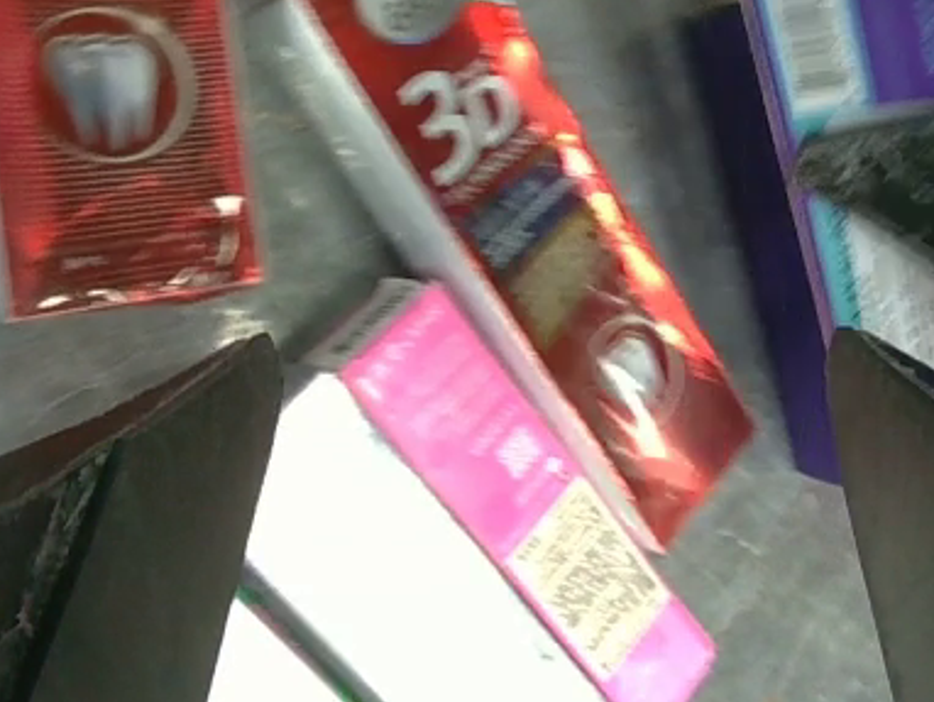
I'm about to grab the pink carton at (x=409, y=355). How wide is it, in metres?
0.036 metres
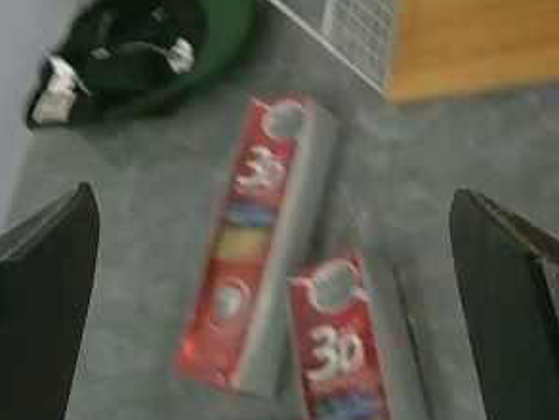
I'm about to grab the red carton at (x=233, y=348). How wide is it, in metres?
0.063 metres
